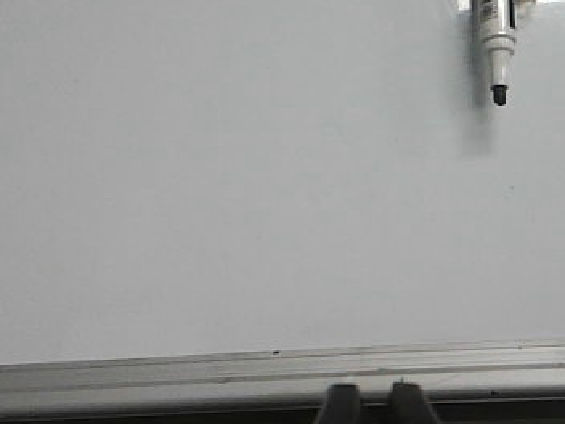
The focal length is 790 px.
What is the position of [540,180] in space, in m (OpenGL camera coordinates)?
(0.102, 0.012, -0.305)

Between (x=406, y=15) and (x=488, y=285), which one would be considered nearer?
(x=488, y=285)

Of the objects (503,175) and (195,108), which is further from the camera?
(195,108)

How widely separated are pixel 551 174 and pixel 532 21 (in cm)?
6.7

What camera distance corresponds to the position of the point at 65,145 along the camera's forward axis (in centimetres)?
34.2

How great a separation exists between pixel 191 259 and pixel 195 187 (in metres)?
0.03

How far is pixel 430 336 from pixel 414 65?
0.369 feet

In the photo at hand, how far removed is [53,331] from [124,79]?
4.22 inches

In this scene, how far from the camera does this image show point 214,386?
0.30 metres

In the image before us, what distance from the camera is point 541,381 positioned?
0.28 metres

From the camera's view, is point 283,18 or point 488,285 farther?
point 283,18

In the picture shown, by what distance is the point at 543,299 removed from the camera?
0.29 m

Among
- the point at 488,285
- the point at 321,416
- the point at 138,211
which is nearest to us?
the point at 321,416

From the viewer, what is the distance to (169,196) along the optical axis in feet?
1.08

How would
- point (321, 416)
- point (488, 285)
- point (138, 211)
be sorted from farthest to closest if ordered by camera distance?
point (138, 211)
point (488, 285)
point (321, 416)

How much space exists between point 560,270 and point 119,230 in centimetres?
17.6

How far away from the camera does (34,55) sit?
35.4 centimetres

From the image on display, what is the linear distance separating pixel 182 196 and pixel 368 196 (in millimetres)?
76

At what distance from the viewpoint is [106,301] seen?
322 mm

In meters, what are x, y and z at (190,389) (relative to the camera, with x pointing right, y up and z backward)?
(-0.034, -0.067, -0.304)

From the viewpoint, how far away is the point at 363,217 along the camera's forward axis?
0.31 meters

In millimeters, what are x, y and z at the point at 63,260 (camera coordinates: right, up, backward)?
(-86, -20, -329)

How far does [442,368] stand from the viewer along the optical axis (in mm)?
291
